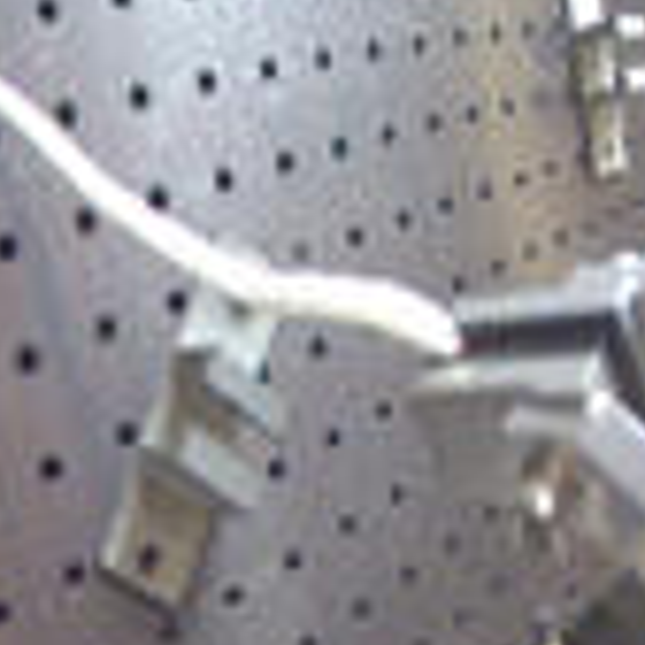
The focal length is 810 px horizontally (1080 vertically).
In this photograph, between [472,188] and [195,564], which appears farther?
[472,188]

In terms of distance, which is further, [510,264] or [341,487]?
[510,264]

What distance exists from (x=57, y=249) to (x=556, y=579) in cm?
25.6

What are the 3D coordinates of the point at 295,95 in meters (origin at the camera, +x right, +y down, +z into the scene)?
(-0.009, -0.060, 0.279)

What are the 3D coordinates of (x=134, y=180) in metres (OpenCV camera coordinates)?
(-0.057, -0.033, 0.241)

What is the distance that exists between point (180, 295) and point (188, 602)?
73 millimetres

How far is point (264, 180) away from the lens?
27.0 centimetres

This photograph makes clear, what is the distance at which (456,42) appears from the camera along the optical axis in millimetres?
338

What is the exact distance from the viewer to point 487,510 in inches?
13.35

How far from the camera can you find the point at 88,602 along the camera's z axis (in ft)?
0.742

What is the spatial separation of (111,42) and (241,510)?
0.114m

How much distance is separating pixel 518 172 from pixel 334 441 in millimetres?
134

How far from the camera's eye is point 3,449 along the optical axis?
213mm

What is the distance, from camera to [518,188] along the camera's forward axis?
13.89 inches

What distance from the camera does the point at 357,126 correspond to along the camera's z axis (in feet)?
0.969

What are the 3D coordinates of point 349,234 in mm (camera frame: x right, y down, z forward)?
(10, -25, 299)

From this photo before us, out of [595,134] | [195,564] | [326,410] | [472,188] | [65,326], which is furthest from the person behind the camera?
[595,134]

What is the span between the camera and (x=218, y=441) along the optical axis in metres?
0.245

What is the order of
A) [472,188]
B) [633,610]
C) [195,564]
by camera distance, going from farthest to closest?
[633,610]
[472,188]
[195,564]

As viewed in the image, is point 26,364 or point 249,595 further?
point 249,595

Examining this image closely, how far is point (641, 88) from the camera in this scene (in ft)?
1.228

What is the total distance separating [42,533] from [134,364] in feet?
0.155

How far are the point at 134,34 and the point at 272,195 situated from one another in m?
0.062
